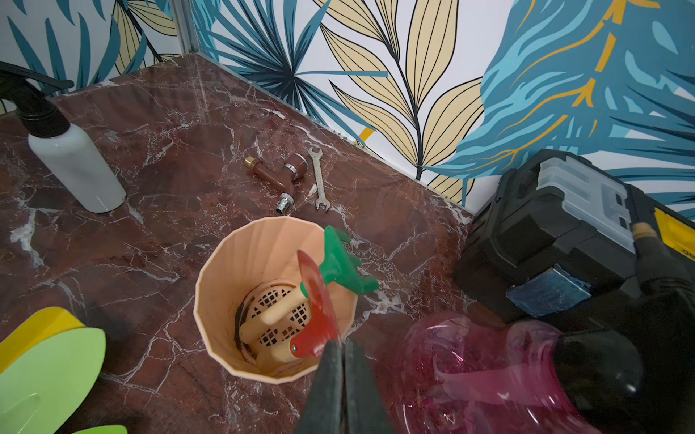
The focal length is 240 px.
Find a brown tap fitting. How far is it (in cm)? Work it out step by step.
Pixel: (283, 178)
Opposite edges: (269, 182), (304, 158)
Apparent size = sqrt((304 - 269)**2 + (182 - 158)**2) = 42 px
True size ~ 7.3 cm
Depth = focal length * true size / apparent size = 240 * 7.3 / 42 = 41.7 cm
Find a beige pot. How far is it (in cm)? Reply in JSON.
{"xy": [249, 273], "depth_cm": 29.1}
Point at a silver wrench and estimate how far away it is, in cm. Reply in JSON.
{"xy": [322, 201], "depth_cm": 43.0}
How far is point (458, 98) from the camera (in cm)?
42.8
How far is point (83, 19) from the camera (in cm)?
46.3
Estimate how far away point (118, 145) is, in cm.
40.6
